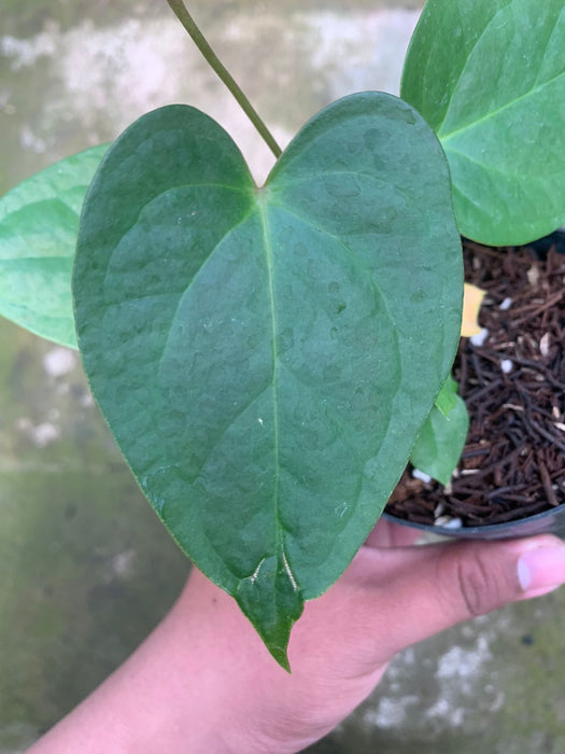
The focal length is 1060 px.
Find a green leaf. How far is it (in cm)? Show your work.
Location: (271, 335)
Opposite edges: (271, 650), (323, 111)
Size in the image = √((323 − 271)² + (650 − 111)²) = 542 px
Physical size ≈ 15.8 cm
Depth = focal length × physical size ÷ size in the image = 1060 × 15.8 ÷ 542 = 30.9 cm
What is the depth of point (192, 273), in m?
0.314
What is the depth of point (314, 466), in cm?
30.7
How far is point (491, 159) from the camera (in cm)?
40.7
